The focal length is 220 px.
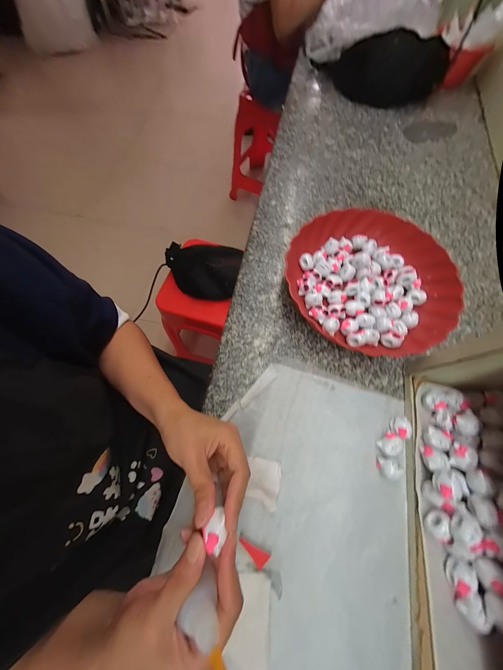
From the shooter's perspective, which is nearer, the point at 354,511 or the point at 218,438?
the point at 218,438

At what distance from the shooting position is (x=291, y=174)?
0.463 metres

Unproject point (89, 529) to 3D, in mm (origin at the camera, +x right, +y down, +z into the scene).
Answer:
(-161, 193, 215)

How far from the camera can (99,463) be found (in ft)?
0.736

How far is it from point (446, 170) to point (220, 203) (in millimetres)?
1604

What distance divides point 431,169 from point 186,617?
788 mm

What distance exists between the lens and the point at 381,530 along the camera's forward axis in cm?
24.0

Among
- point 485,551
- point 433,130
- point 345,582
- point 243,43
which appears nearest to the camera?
point 485,551

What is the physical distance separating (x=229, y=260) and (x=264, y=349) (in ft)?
1.206

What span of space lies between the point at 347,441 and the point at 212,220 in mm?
2025

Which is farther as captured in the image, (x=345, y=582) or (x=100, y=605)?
(x=345, y=582)

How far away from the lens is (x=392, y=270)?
339mm

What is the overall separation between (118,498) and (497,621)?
37.1 centimetres

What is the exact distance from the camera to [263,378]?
29.1cm

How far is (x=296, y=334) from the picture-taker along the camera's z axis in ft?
1.060

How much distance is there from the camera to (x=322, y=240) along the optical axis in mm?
364

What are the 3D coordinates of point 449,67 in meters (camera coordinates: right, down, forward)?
(0.500, -0.676, 0.547)

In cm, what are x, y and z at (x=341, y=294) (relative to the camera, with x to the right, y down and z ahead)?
(13.5, -6.1, 32.5)

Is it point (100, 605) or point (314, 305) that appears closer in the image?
point (100, 605)

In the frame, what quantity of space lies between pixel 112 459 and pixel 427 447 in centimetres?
35.8

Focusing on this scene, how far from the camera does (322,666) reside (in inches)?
7.93

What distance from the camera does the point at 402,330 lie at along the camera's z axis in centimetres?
30.6

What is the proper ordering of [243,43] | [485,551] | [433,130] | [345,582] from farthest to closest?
[243,43]
[433,130]
[345,582]
[485,551]
